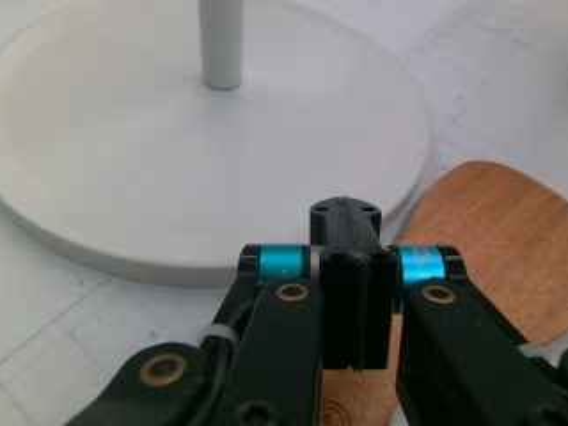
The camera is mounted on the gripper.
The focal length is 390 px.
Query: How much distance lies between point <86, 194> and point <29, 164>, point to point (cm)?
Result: Best guess: 2.7 centimeters.
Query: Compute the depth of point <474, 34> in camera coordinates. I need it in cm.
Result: Point <474, 34> sits about 28.4 centimeters away.
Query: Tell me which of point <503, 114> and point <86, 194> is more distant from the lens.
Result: That's point <503, 114>.
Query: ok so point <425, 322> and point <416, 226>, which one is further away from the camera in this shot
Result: point <416, 226>
